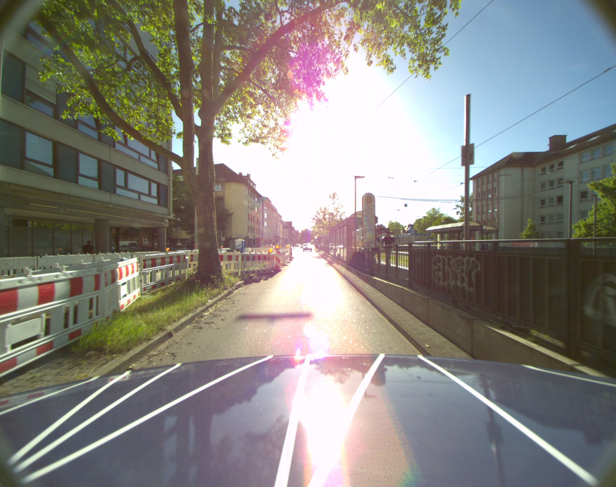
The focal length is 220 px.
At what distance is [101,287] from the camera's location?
3.61m

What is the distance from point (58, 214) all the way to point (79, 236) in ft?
15.1

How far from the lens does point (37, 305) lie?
2.60 meters

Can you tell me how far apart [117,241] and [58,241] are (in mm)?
13791

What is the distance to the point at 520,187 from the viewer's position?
144 feet

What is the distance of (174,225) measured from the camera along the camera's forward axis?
97.4 feet

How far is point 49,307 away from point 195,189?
4413mm

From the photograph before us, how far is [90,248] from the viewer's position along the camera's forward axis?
13.7 metres

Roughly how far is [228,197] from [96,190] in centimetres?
3191

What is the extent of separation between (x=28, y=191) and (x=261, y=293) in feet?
35.8

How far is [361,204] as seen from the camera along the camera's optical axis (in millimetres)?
8481

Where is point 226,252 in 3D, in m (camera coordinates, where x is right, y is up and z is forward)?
(-9.68, -0.80, 25.31)

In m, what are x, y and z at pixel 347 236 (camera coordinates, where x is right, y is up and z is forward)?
(2.21, 0.57, 12.49)

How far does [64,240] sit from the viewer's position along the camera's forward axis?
1309 cm

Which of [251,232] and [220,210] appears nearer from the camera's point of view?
[220,210]

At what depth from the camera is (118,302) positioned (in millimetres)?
4334

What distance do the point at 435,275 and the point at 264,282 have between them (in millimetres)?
7126

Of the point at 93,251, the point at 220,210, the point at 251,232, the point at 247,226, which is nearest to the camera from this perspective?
the point at 93,251

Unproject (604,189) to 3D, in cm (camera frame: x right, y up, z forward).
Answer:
(3479, 658, 2547)

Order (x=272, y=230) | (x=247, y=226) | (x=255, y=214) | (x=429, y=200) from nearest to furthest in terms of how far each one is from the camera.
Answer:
(x=429, y=200) → (x=247, y=226) → (x=255, y=214) → (x=272, y=230)

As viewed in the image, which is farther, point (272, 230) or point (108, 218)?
point (272, 230)

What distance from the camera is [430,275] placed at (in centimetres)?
379

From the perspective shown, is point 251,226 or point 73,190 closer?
point 73,190
